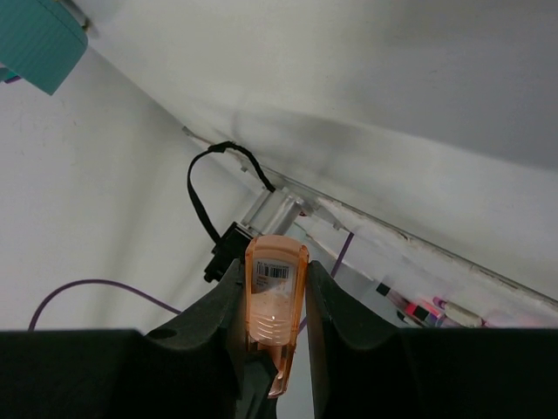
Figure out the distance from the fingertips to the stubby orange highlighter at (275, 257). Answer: 0.016 m
